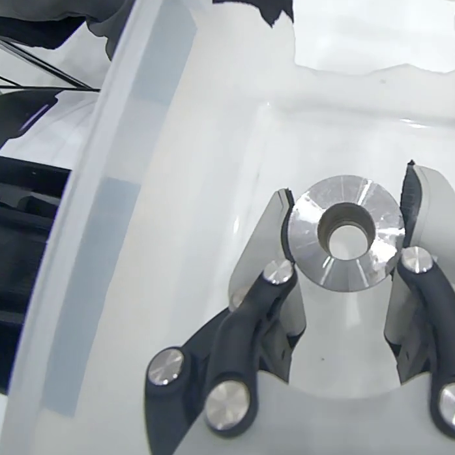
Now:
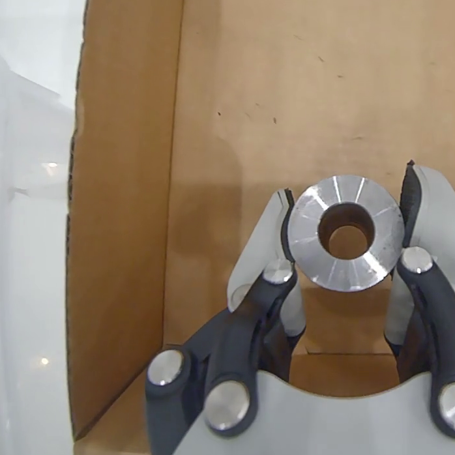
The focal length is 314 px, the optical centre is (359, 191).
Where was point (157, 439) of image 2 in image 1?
on the gripper
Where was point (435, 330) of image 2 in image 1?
on the gripper
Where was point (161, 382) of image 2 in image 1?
on the gripper
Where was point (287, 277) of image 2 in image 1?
on the gripper
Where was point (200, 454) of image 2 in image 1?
on the gripper
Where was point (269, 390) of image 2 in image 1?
on the gripper
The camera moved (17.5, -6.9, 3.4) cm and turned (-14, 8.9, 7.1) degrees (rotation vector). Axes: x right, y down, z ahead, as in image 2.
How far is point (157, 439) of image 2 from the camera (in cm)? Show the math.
Same point in image 1: it moves with the camera, so can't triangulate
Depth by eye: about 5.9 cm
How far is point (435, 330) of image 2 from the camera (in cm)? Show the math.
Same point in image 1: it moves with the camera, so can't triangulate
Depth by eye: about 7.2 cm
